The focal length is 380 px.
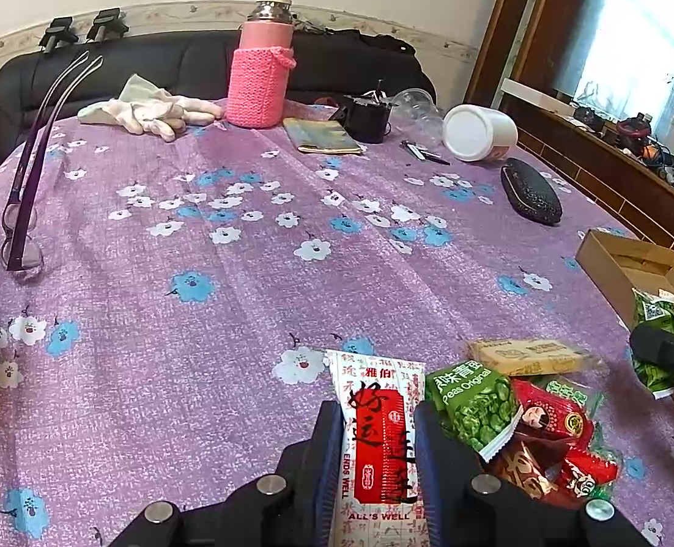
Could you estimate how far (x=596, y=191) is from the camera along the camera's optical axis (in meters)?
0.953

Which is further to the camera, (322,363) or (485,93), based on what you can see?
(485,93)

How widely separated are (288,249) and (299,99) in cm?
121.9

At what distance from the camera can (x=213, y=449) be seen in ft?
0.455

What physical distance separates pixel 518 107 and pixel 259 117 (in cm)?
123.2

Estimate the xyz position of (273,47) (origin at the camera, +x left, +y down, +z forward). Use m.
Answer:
(0.087, -0.288, 0.412)

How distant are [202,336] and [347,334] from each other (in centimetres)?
7.9

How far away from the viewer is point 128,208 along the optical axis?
0.271 m

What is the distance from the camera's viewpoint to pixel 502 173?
461 mm

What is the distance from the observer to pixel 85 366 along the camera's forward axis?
0.505 feet

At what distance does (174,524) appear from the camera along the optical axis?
0.061 meters

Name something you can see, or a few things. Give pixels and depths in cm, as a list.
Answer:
- tablecloth (233,281): 22.3 cm

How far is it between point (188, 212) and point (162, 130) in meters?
0.193

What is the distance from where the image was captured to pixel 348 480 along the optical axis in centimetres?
9.6

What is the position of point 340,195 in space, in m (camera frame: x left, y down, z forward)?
(-0.003, -0.069, 0.330)

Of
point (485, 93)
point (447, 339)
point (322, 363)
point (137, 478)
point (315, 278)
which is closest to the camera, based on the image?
point (137, 478)

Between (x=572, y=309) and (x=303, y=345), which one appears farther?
(x=572, y=309)

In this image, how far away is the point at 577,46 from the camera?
116.9 cm
